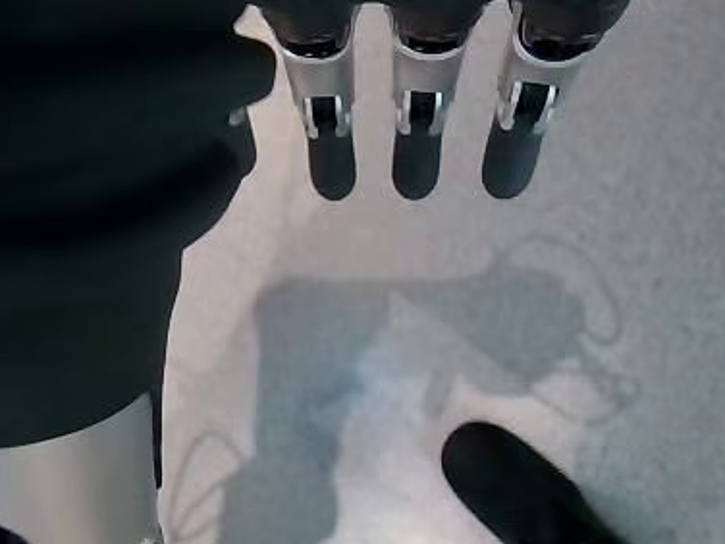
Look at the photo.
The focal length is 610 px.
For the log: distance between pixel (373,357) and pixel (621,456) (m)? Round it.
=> 0.21m.
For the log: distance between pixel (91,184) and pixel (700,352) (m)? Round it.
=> 0.50m.
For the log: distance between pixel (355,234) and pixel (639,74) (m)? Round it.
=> 0.27m.
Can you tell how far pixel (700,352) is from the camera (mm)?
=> 474mm.
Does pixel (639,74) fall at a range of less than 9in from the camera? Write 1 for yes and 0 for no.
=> 0
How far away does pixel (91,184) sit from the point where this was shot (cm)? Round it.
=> 7cm.
